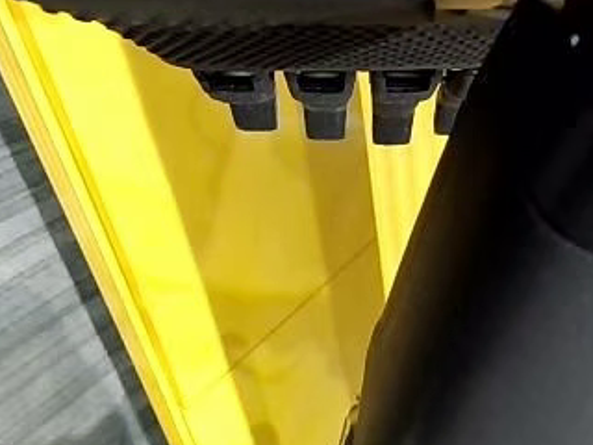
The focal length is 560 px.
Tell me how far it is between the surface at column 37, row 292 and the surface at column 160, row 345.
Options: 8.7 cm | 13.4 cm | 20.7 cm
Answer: 20.7 cm
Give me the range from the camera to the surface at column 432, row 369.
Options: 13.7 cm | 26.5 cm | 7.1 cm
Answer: 7.1 cm
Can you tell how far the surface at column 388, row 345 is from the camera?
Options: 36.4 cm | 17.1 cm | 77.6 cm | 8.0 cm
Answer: 8.0 cm
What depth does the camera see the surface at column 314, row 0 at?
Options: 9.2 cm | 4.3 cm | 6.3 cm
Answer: 6.3 cm
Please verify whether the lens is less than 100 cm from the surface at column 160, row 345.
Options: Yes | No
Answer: Yes
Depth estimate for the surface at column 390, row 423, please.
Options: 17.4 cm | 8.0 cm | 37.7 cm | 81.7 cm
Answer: 8.0 cm
